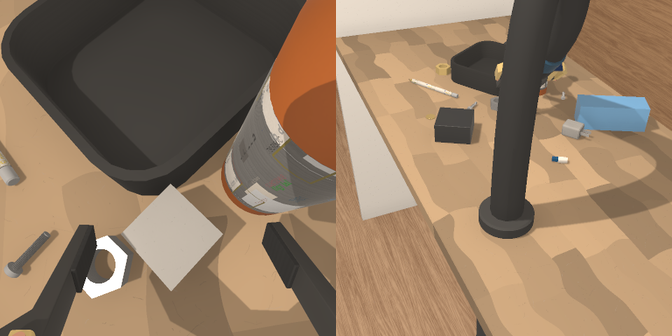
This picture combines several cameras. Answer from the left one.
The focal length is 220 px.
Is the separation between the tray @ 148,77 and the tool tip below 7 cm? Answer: Nope.
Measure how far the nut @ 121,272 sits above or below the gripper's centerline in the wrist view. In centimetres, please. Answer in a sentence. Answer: In the eye-in-hand camera, the up/down gap between the gripper's aim and the nut @ 121,272 is 3.6 cm down.
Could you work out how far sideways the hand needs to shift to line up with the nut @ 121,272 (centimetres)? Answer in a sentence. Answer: The left/right displacement of the nut @ 121,272 relative to the tool tip is 3.5 cm left.
